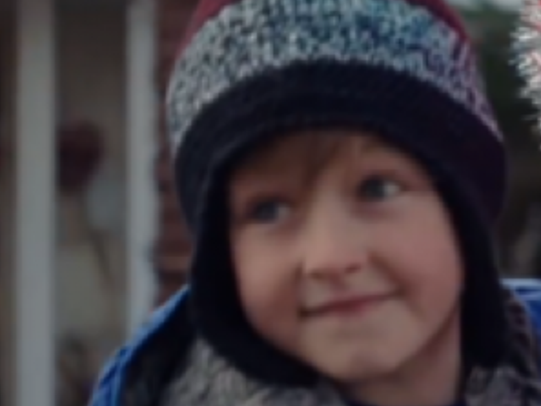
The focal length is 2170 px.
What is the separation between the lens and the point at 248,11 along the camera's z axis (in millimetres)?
1848

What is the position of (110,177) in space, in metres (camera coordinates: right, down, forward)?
(-0.46, -0.07, 6.36)

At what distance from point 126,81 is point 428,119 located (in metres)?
4.52

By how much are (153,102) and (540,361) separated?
404 cm

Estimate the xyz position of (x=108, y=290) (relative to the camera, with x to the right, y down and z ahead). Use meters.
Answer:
(-0.47, 0.25, 6.37)

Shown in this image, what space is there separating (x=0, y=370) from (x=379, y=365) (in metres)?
5.21

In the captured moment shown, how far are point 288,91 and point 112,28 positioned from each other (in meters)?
4.72

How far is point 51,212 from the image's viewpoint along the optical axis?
6.28 meters

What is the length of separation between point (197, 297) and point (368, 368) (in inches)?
6.6

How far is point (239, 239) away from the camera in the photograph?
1838mm

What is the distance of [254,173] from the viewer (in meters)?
1.82

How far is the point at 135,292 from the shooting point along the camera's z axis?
5872 mm

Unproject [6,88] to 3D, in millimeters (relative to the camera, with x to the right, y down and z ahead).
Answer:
(-806, -353, 6772)

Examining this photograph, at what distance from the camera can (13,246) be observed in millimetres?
6721

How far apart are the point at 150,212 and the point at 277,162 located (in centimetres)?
403

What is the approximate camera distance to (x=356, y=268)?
178 cm

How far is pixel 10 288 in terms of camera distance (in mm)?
6787

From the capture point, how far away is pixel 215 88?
1839mm
